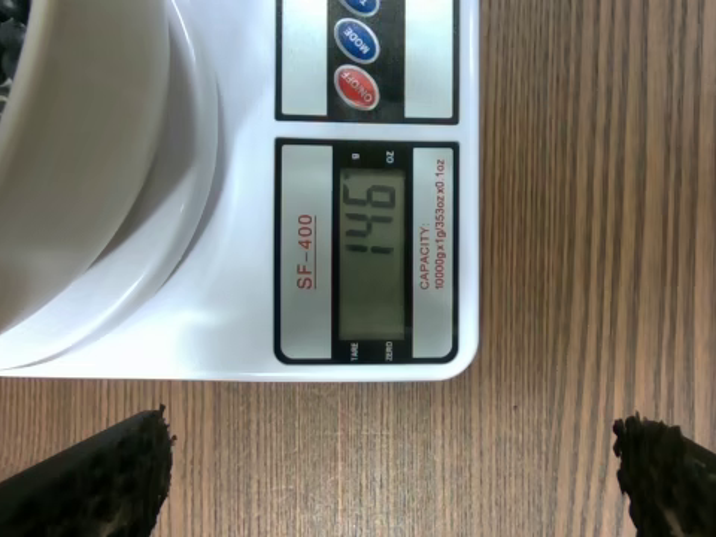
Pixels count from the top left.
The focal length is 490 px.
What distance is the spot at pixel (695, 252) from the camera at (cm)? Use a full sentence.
The spot at pixel (695, 252) lies at roughly 15.3 centimetres from the camera.

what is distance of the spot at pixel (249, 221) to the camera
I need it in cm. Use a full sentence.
From where the picture was taken, the spot at pixel (249, 221) is about 14.9 centimetres away.

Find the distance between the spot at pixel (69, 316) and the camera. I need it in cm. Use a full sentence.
Measured from the camera, the spot at pixel (69, 316) is 14.7 centimetres away.

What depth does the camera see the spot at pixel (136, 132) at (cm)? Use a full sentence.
The range from the camera to the spot at pixel (136, 132) is 10.1 centimetres.

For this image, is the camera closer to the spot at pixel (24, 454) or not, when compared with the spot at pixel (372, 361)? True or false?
False

